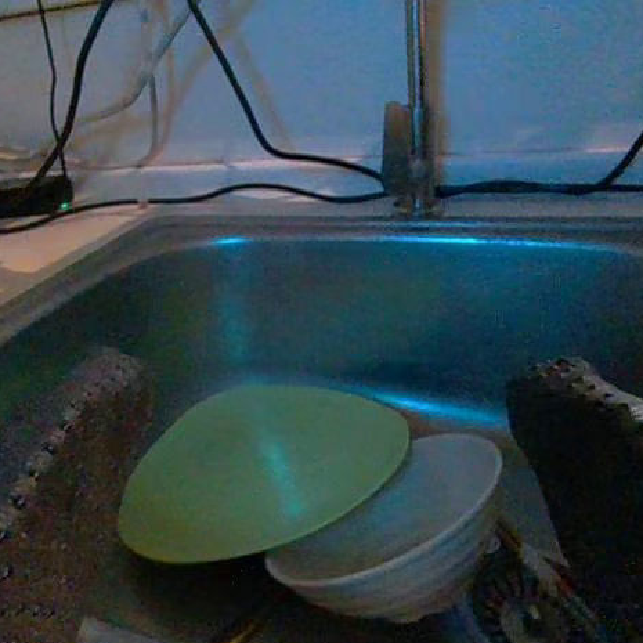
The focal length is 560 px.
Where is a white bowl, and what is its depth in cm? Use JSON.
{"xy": [396, 560], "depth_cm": 28.1}
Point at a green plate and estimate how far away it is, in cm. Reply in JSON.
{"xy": [263, 463], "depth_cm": 45.0}
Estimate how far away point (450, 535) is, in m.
0.284
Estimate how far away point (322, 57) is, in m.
0.479
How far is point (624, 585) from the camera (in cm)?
7.3
